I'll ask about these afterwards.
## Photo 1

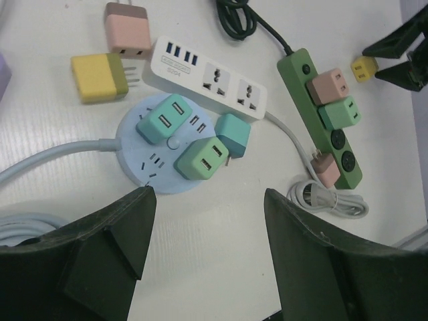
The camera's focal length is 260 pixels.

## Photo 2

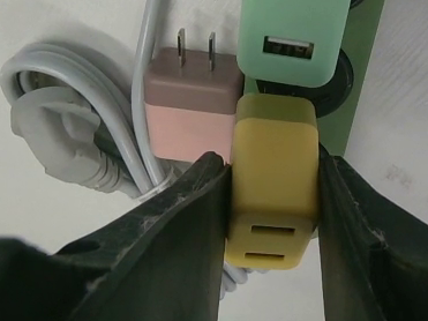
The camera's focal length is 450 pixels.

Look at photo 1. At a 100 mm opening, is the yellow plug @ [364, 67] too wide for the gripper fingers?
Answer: no
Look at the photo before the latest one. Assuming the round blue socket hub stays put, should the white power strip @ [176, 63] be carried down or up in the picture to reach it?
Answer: down
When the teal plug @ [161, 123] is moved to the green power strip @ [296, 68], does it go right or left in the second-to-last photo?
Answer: right
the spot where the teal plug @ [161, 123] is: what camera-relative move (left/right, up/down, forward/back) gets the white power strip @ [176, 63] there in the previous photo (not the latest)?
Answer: 3 mm left, then 74 mm down, then 58 mm back
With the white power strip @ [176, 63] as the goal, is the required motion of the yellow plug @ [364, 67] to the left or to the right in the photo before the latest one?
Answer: left
